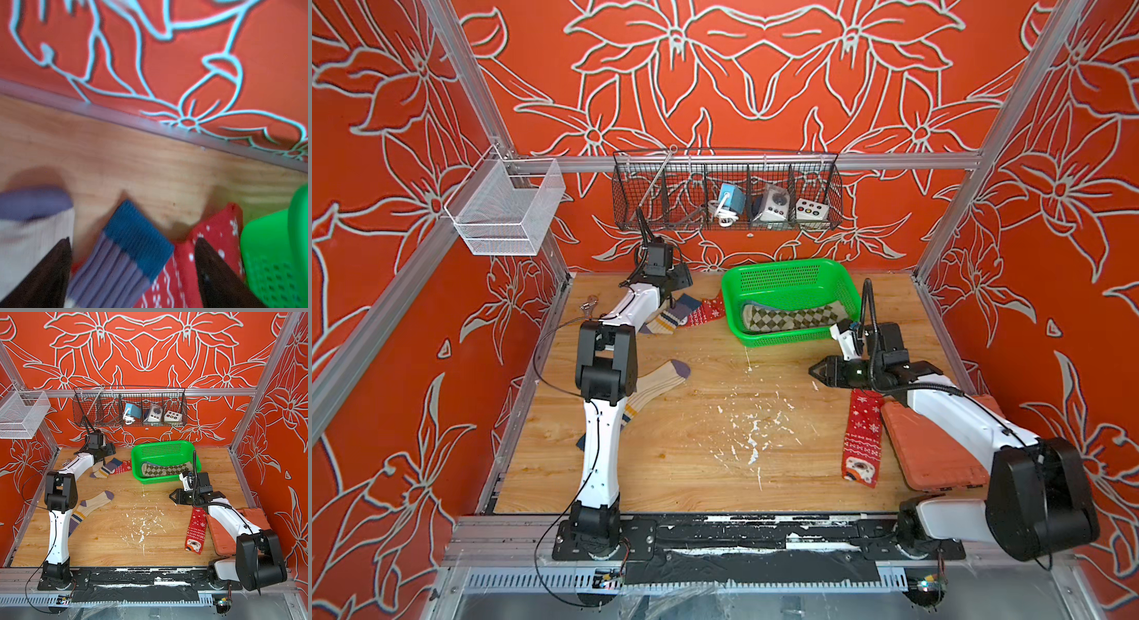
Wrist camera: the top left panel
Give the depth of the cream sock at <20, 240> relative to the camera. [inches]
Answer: 5.7
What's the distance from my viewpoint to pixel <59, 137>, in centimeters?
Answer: 19.4
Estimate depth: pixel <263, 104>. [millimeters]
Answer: 248
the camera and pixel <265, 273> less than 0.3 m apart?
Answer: yep
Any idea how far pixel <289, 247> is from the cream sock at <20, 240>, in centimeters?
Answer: 24.3
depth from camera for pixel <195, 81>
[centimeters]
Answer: 20.9
